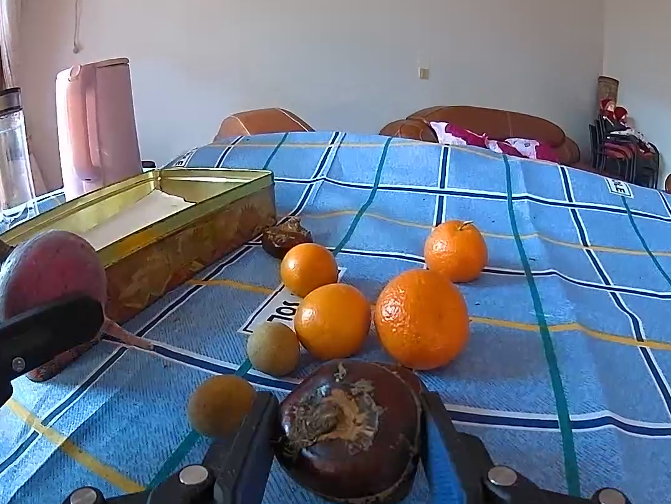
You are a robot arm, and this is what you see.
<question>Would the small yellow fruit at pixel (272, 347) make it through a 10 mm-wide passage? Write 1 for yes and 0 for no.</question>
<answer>0</answer>
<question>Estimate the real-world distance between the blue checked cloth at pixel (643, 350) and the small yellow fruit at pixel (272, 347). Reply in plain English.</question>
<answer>distance from the blue checked cloth at pixel (643, 350) to the small yellow fruit at pixel (272, 347) is roughly 223 mm</answer>
